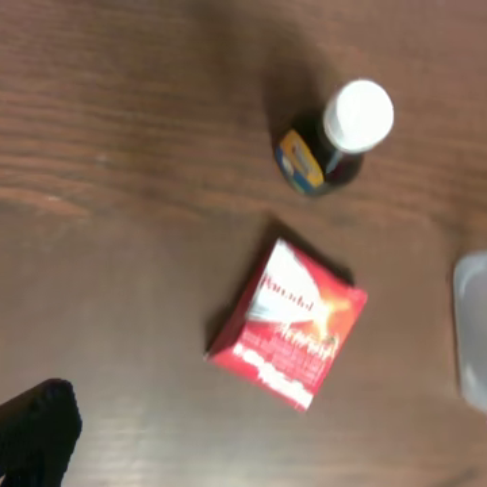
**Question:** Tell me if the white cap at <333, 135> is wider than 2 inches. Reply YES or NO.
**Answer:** NO

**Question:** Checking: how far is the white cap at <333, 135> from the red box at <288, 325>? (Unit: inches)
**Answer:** 4.6

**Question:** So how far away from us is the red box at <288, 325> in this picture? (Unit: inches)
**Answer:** 10.6

